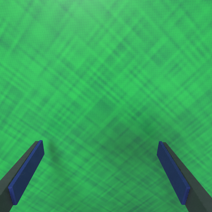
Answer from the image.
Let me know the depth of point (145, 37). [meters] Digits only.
0.084
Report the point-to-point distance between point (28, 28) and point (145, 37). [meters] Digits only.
0.064
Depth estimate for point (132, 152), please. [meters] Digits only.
0.112
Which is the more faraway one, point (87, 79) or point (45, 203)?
point (45, 203)
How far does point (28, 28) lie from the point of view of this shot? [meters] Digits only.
0.083
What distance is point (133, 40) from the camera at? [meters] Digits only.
0.085
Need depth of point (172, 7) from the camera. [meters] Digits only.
0.079
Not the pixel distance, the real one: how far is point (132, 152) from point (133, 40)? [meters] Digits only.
0.076
